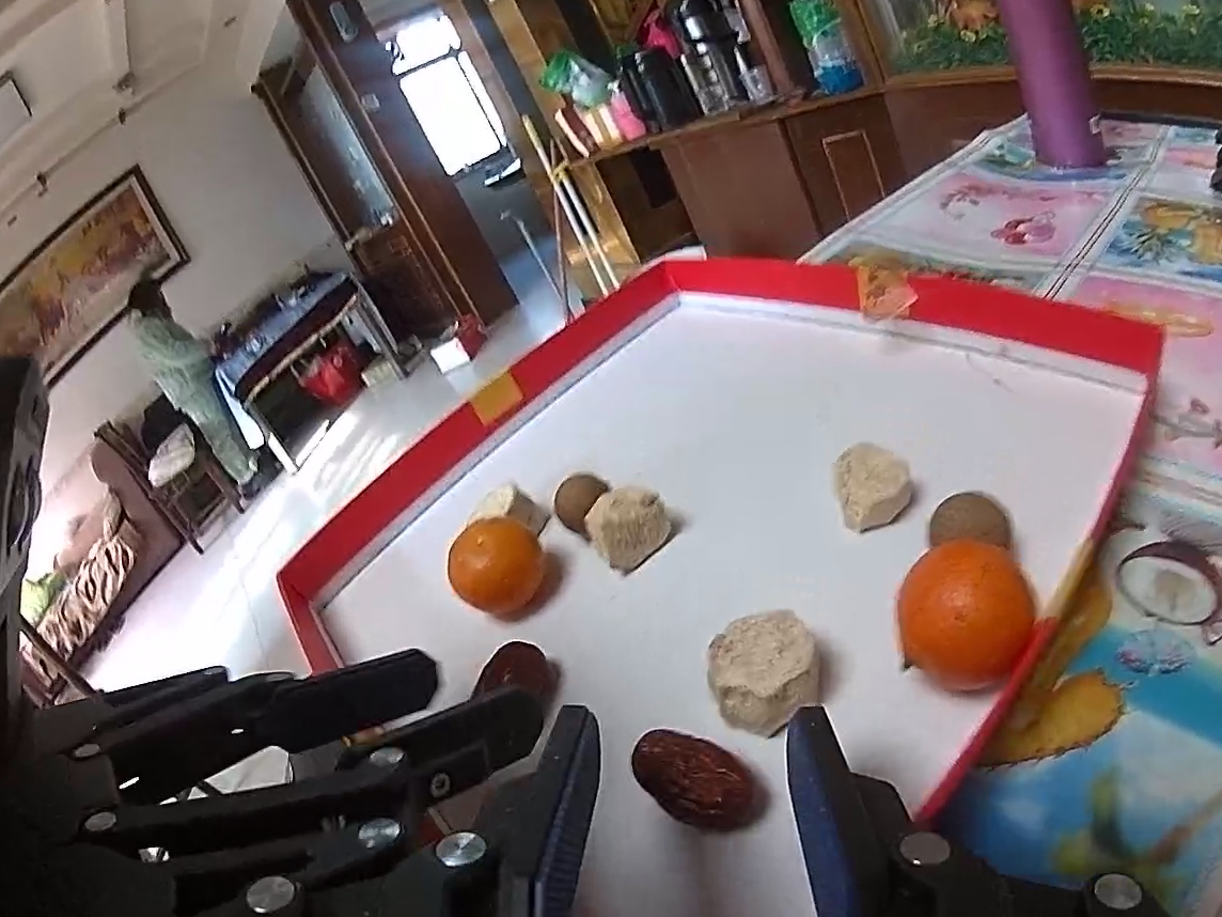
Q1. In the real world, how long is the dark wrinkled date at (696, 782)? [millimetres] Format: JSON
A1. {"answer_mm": 31}

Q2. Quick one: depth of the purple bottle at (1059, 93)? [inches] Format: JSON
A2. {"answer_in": 13.7}

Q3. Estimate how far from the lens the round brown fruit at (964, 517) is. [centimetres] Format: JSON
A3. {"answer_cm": 16.0}

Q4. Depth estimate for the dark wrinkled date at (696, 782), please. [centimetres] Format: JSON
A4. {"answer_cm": 13.7}

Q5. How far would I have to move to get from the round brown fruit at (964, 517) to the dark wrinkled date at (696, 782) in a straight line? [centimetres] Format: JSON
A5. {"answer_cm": 9.4}

